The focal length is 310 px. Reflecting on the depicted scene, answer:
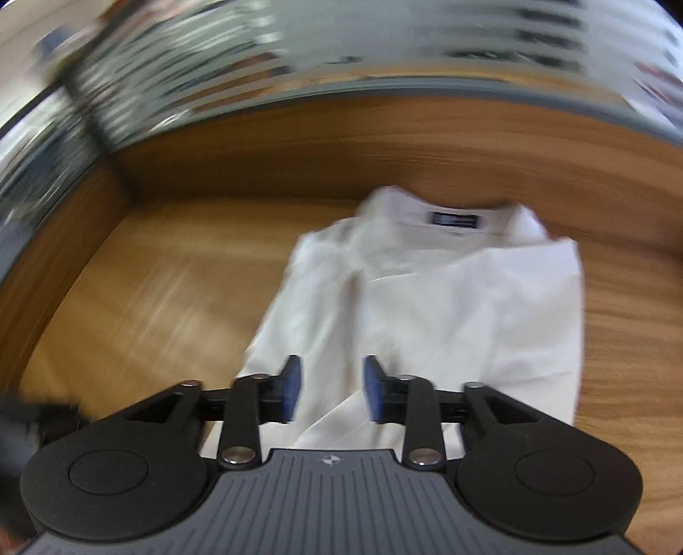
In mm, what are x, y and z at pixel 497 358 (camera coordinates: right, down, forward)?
(121, 51, 203)

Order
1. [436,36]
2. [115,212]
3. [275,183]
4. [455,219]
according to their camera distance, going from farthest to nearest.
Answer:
[115,212], [275,183], [455,219], [436,36]

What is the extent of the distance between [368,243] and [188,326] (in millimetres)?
209

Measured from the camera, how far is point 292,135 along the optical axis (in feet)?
1.018

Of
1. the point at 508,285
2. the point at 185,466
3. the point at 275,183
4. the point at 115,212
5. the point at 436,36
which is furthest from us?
the point at 115,212

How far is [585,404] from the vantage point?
6.34 inches

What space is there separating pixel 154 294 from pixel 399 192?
1.063 ft

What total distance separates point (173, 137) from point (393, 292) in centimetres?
37.9

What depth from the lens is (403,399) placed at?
0.286 ft

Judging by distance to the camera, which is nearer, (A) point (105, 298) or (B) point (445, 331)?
(B) point (445, 331)

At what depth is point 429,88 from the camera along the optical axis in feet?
0.687

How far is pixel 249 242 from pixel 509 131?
0.301m

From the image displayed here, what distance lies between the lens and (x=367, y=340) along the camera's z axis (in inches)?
9.44

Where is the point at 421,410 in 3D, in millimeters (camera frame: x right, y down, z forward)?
(23, 31, 74)

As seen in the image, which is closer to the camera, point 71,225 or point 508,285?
point 508,285

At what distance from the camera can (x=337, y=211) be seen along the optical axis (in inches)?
13.80

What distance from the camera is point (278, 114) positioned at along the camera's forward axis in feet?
0.961

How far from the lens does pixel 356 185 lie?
33.2 centimetres

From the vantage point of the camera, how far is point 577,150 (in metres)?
0.183

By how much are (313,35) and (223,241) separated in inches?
10.44

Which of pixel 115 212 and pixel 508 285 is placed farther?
pixel 115 212

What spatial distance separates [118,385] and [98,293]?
217mm

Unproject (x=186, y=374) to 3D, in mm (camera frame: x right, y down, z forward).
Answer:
(-141, 85, 282)
